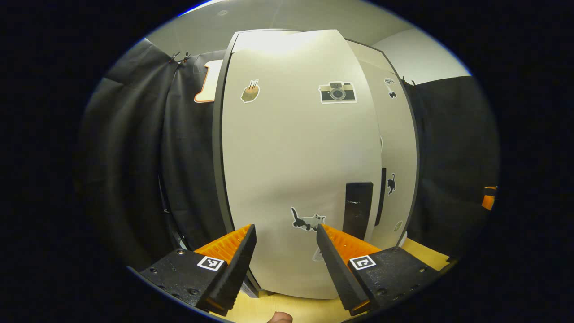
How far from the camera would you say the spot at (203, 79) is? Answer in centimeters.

The spot at (203, 79) sits about 49.3 cm away.

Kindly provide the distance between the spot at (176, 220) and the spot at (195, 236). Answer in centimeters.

My estimate is 13.1 cm.

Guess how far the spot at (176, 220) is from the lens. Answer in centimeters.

49.2 cm, roughly.

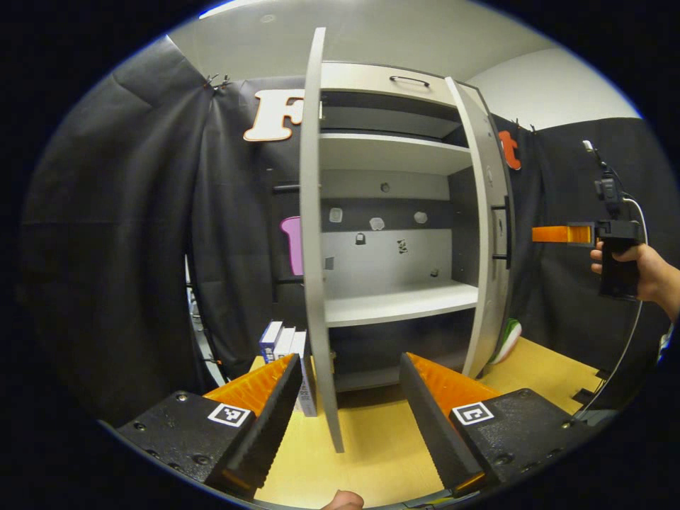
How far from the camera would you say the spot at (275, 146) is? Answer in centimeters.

The spot at (275, 146) sits about 69.7 cm away.

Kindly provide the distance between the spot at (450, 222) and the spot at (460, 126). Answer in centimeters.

My estimate is 40.7 cm.

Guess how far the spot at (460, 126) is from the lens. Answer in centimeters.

57.7 cm, roughly.

